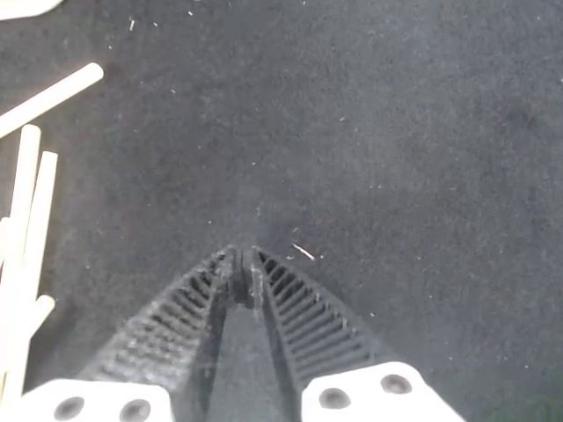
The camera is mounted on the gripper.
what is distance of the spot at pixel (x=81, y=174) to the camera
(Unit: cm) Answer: 14.8
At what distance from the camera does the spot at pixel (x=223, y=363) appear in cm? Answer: 13.5
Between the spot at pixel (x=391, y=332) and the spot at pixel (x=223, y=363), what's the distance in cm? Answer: 6.0
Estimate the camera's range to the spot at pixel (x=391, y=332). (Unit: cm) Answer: 14.2
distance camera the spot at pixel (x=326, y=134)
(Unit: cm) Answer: 14.6
